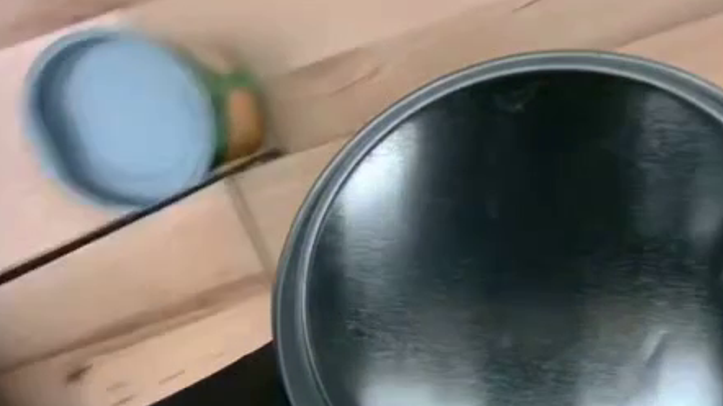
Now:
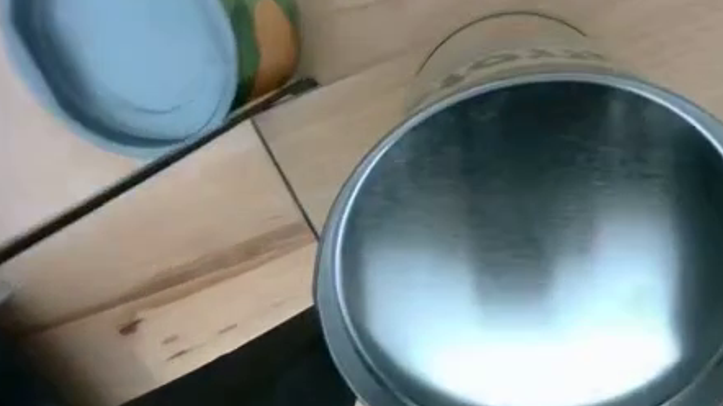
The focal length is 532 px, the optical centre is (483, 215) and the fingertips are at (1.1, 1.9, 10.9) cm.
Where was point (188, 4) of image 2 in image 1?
[176, 94]
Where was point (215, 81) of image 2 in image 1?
[194, 150]
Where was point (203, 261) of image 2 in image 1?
[157, 309]
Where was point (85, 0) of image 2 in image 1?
[93, 93]
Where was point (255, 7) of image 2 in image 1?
[230, 96]
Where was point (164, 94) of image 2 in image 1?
[151, 162]
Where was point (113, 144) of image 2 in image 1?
[102, 201]
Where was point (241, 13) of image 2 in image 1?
[218, 100]
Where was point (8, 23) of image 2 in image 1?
[30, 111]
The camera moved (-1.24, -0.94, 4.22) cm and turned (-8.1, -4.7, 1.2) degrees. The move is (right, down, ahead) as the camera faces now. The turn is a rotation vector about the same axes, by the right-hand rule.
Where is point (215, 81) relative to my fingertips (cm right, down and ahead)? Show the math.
Match in image 1: (194, 150)
Lens distortion: small
Without the rotation = (194, 150) rotated by (8.1, 4.7, -1.2) degrees = (240, 82)
Shift in x = 240 - 215 = 25 px
Pixels from centre = 240 - 483 = -243 px
Depth = (focal length · move right - pixels from centre · move ahead) / shift = (532 · (-1.24) - (-243) · 4.22) / 25 = (-659.68 - (-1025.46)) / 25 = 365.78 / 25 = 14.6 cm
Right of the camera = (x - centre x) · depth / focal length = (215 - 483) · 14.6 / 532 = -7.4 cm
Down from the camera = (y - centre y) · depth / focal length = (81 - 215) · 14.6 / 532 = -3.7 cm
Offset = (right, down, depth) - fingertips = (-7.4, -3.7, 14.6) - (1.1, 1.9, 10.9) = (-8.5, -5.6, 3.7) cm
If I closed now, would that point be between the fingertips? no
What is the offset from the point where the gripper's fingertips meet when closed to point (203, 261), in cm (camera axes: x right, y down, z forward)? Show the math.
Match in image 1: (157, 309)
Lens distortion: small
Without the rotation = (157, 309) rotated by (8.1, 4.7, -1.2) degrees = (220, 236)
Shift in y = 236 - 261 = -25 px
Pixels from centre = 236 - 215 = 21 px
Depth = (focal length · move down - pixels from centre · move ahead) / shift = (532 · (-0.94) - 21 · 4.22) / (-25) = (-500.08 - 88.62) / (-25) = -588.7 / (-25) = 23.5 cm
Right of the camera = (x - centre x) · depth / focal length = (203 - 483) · 23.5 / 532 = -12.4 cm
Down from the camera = (y - centre y) · depth / focal length = (261 - 215) · 23.5 / 532 = 2.0 cm
Offset = (right, down, depth) - fingertips = (-12.4, 2.0, 23.5) - (1.1, 1.9, 10.9) = (-13.5, 0.1, 12.6) cm
If I closed now, would that point be between the fingertips? no
